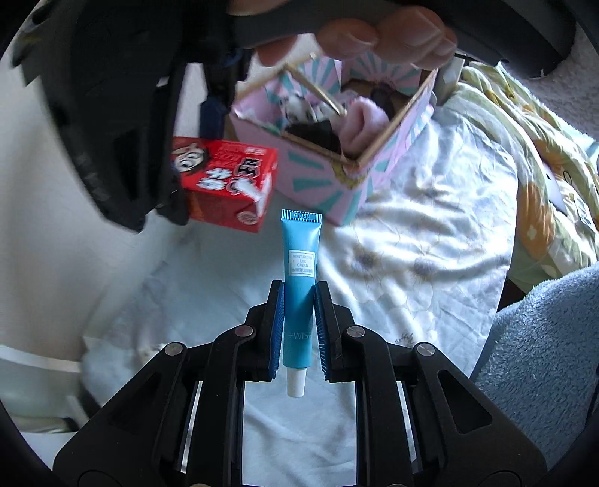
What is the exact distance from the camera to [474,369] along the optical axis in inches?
7.09

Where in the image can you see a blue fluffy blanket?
[543, 337]

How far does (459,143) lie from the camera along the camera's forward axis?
1.104 feet

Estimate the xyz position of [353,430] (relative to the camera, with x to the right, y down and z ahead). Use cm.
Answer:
(5.6, 19.8, 17.2)

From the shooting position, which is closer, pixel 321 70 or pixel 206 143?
pixel 206 143

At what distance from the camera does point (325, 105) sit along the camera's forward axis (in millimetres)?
281

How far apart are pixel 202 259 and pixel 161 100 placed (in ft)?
0.755

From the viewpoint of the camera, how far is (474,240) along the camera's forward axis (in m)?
0.252

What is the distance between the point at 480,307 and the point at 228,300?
12.17 inches

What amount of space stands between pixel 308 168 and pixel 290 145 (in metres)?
0.031

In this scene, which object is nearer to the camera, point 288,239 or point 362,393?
point 362,393

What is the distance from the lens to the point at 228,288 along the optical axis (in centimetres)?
25.4

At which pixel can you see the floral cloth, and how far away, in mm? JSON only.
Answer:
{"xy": [431, 255], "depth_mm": 250}

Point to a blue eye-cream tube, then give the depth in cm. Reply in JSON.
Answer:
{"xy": [300, 270], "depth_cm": 11.8}

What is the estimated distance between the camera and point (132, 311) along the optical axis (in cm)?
23.7

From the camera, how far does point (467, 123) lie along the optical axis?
14.19 inches

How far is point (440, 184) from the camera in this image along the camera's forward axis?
0.295 metres

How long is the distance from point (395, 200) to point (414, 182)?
51mm

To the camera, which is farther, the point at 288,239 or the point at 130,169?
the point at 288,239

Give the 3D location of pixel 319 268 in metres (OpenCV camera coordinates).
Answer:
(0.023, 0.033, 0.259)
